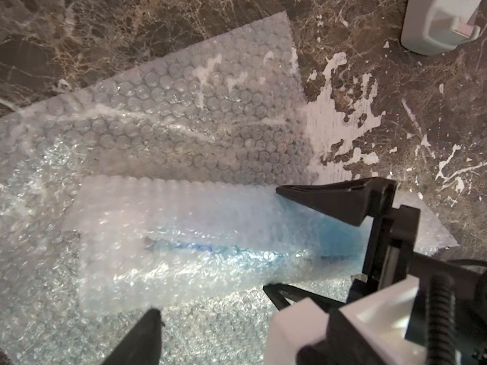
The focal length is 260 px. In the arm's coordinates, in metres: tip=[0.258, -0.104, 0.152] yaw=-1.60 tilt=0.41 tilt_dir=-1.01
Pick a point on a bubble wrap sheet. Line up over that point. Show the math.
Bubble wrap sheet: at (194, 116)
Spot straight below the gripper: (187, 198)
Gap right in the picture ≈ 0.008 m
Gap up in the picture ≈ 0.065 m
Picture right, in the arm's axes = (cos(yaw), sin(yaw)) = (cos(-1.60), sin(-1.60)) = (-0.029, -1.000)
Picture up, in the arm's axes = (-sin(yaw), cos(yaw)) = (1.000, -0.029)
Move = gap right × picture right + gap up × picture up = 0.008 × (-0.029, -1.000) + 0.065 × (1.000, -0.029) = (0.065, -0.010) m
Goal = tip + move = (0.258, -0.104) + (0.065, -0.010) = (0.323, -0.114) m
Length of the move = √(0.065² + (-0.010)²) = 0.066 m
Already lined up (within 0.02 m)? 0.066 ≥ 0.02, so no
